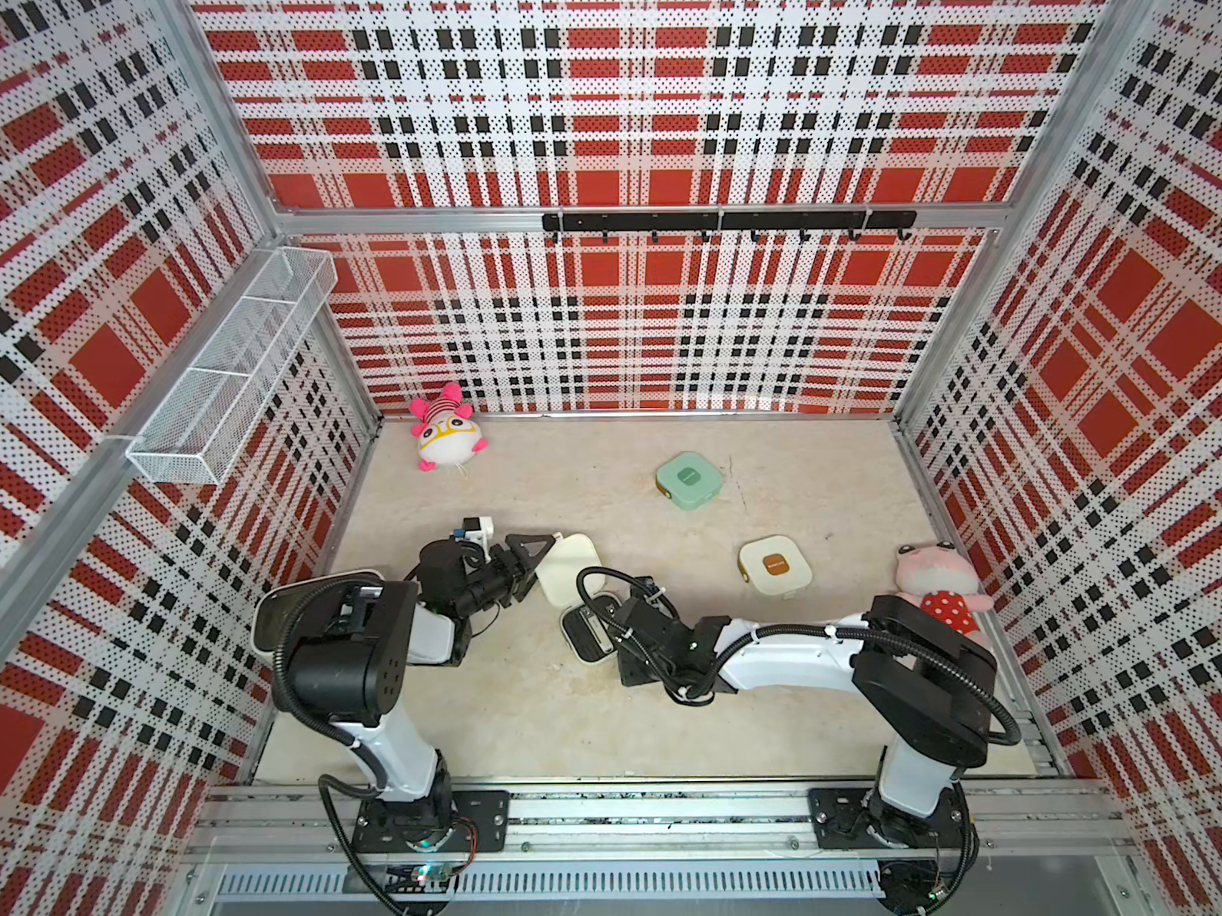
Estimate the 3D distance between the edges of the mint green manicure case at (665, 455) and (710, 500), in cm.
12.9
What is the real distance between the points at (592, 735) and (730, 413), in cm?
75.7
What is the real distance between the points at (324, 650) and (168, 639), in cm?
37.9
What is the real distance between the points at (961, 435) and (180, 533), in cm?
129.6
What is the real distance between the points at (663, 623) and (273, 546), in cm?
67.1
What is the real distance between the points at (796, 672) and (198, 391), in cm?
78.7
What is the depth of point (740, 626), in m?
0.624
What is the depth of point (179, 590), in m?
0.731
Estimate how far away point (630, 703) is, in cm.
85.3
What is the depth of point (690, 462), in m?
1.125
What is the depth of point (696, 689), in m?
0.622
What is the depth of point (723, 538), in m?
1.046
